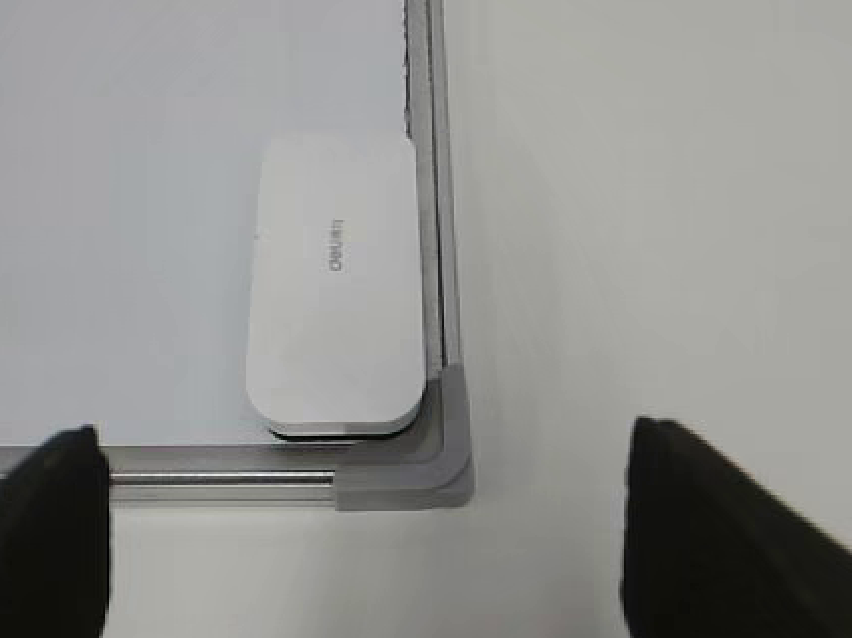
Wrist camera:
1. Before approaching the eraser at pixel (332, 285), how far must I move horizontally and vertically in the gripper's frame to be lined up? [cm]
0.7 centimetres left, then 7.0 centimetres down
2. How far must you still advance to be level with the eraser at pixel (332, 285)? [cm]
about 21.6 centimetres
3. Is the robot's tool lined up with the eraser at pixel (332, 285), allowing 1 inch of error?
no
